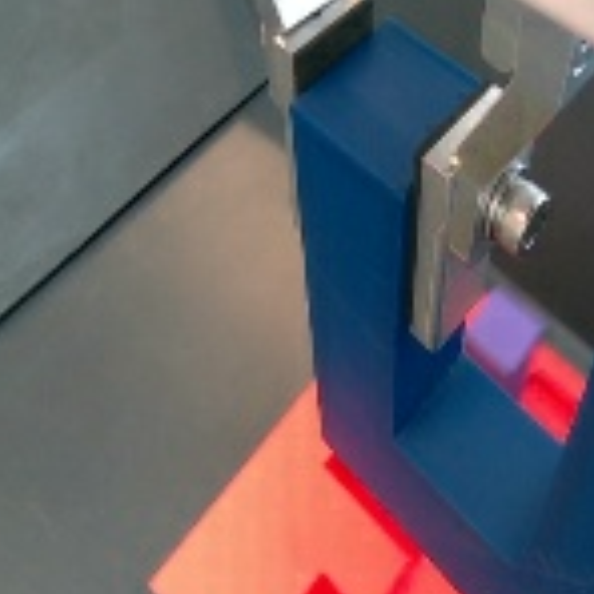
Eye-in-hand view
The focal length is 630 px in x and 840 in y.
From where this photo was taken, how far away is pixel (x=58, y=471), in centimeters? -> 41.4
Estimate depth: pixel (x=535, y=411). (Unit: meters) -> 0.358
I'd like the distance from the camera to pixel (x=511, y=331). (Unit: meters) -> 0.307
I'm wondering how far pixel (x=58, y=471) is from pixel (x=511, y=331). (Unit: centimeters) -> 29.3
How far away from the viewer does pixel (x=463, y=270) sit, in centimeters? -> 12.8
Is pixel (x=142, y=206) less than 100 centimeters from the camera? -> yep
